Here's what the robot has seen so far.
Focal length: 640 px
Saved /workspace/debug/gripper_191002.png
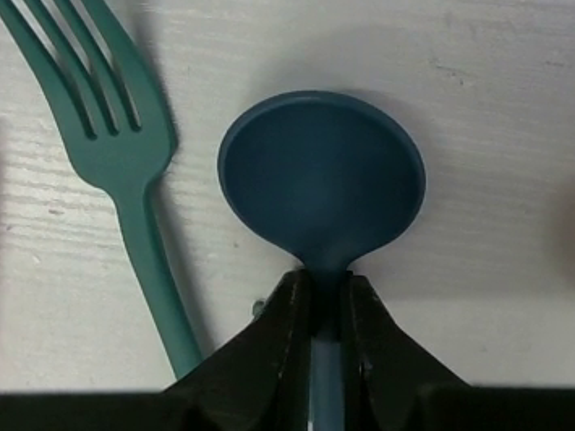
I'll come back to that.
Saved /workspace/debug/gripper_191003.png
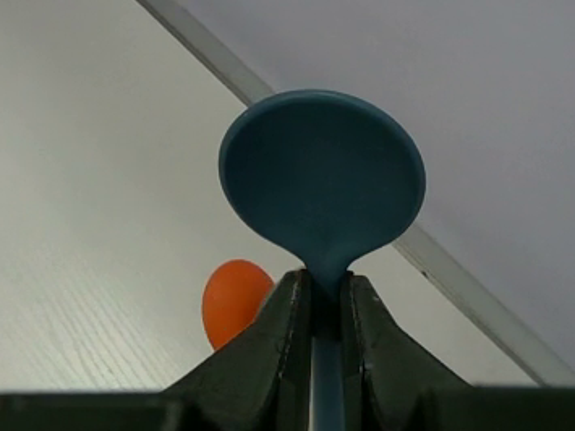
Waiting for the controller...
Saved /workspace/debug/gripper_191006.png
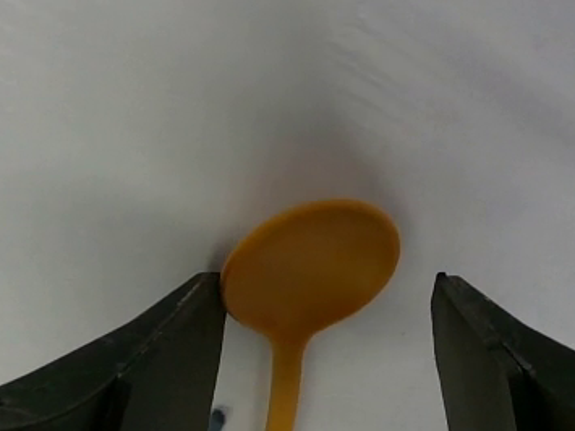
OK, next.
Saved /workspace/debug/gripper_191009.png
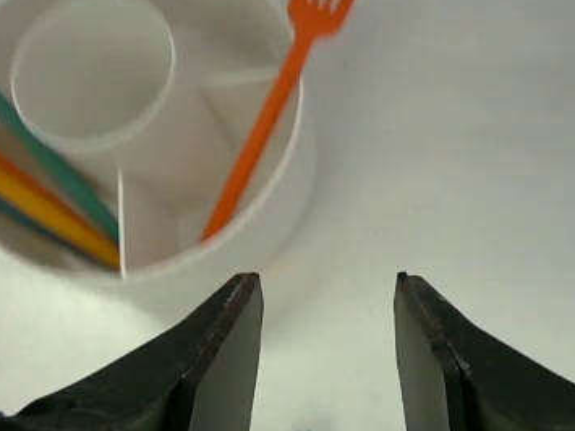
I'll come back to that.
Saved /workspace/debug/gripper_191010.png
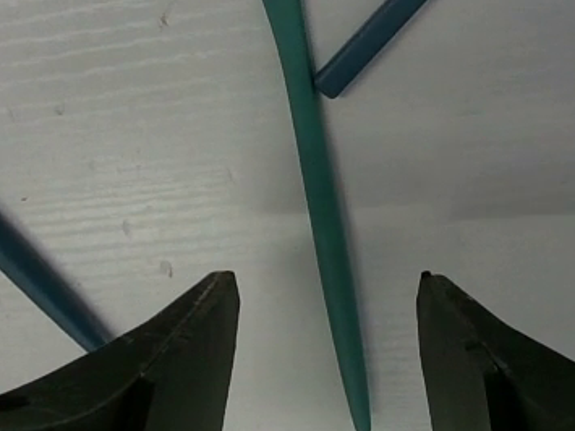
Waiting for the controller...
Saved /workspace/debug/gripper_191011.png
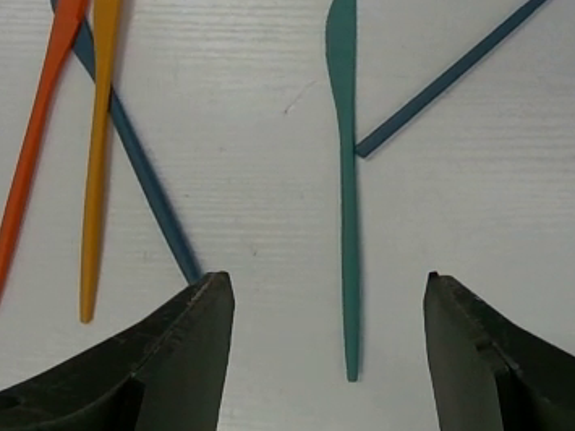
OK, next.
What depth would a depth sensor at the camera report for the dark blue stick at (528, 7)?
11 inches.

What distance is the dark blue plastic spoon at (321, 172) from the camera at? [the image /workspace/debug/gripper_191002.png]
Around 5 inches.

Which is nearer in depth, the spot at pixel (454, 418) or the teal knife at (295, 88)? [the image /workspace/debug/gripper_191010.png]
The spot at pixel (454, 418) is closest.

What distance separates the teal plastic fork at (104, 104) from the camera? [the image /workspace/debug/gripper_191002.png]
I'd estimate 5 inches.

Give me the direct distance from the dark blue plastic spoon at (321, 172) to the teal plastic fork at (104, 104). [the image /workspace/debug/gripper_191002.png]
About 2 inches apart.

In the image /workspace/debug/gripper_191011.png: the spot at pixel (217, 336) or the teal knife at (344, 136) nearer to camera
The spot at pixel (217, 336) is nearer the lens.

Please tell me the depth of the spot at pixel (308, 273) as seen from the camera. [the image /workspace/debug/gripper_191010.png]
The spot at pixel (308, 273) sits about 7 inches away.

